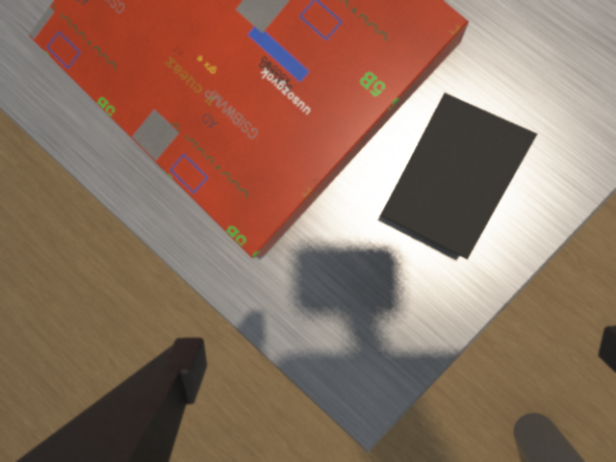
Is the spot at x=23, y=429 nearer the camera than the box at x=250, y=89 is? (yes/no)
no
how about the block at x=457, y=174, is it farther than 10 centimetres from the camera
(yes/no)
yes
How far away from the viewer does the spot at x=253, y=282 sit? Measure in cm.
21.9 centimetres
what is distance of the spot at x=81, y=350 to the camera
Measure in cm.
115.4 centimetres
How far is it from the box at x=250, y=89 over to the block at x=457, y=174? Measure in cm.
9.9 centimetres
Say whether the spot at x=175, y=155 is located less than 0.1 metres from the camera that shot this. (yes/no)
no
